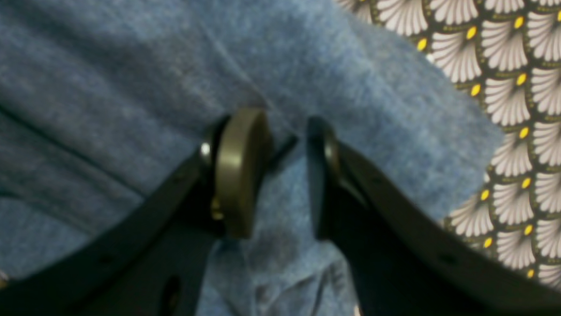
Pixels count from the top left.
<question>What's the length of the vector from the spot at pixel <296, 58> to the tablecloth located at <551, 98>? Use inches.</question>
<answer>Between the spot at pixel <296, 58> and the tablecloth located at <551, 98>, the distance is 6.0 inches.</answer>
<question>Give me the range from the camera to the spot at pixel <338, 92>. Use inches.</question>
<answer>The spot at pixel <338, 92> lies at roughly 4.2 inches from the camera.</answer>
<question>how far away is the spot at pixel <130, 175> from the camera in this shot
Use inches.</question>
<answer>The depth at the spot at pixel <130, 175> is 4.5 inches.</answer>
